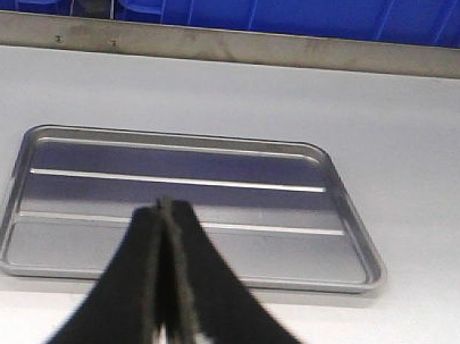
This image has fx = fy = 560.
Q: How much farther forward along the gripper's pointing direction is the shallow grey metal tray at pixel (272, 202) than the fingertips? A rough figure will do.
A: Around 25 cm to go.
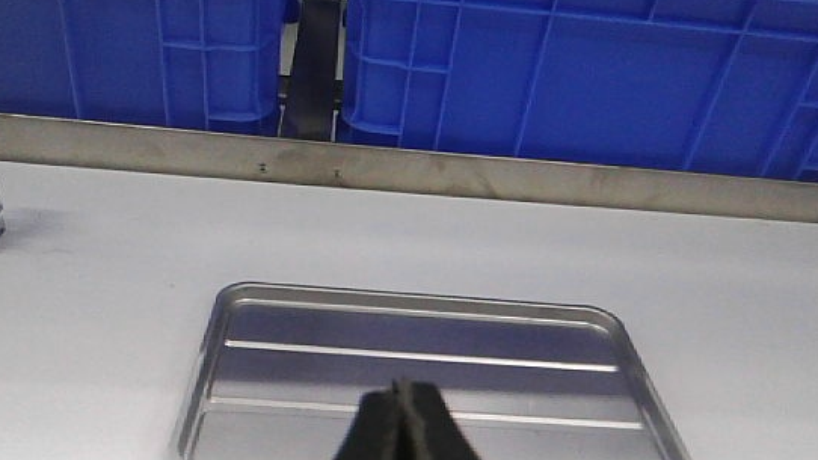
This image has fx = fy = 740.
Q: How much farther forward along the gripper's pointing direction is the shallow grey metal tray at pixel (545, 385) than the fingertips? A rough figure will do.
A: Around 25 cm to go.
